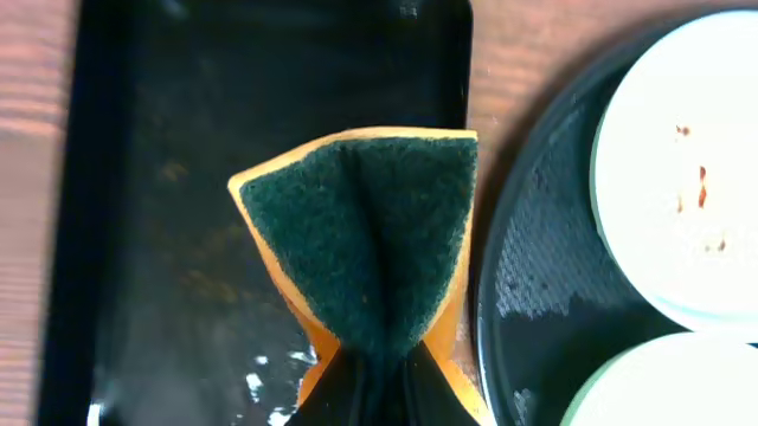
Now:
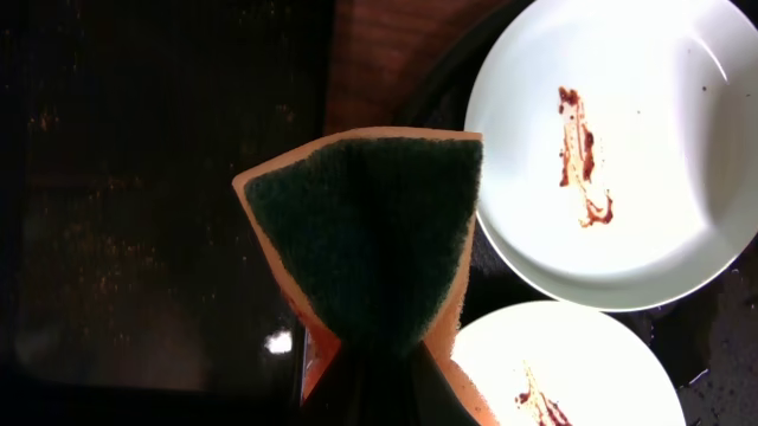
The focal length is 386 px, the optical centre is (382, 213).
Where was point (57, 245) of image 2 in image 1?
[175, 292]
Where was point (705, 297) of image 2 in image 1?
out of view
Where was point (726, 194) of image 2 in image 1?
out of view
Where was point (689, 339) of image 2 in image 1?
out of view
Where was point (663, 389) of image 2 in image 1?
out of view
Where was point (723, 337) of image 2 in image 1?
out of view
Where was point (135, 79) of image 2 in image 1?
[259, 129]
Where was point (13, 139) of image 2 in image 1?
[141, 187]
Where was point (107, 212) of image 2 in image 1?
[226, 258]
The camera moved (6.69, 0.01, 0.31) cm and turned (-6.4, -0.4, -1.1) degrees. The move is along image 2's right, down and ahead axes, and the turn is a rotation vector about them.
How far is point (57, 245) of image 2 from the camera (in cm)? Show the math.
Same point in image 1: (175, 292)
Lens distortion: small
Without the rotation = (175, 292) rotated by (6.4, 0.4, 1.1) degrees = (181, 244)
Disparity in x = 181 − 57 = 124 px
Pixels from centre = 181 − 382 = -201 px
Depth = (focal length × move right − pixels from centre × move ahead) ÷ disparity = (386 × 6.69 − (-201) × 0.31) ÷ 124 = (2582.34 − (-62.31)) ÷ 124 = 2644.65 ÷ 124 = 21.3 cm
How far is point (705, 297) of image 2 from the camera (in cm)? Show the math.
Same point in image 1: out of view, so can't triangulate
Estimated depth ≈ 23.9 cm
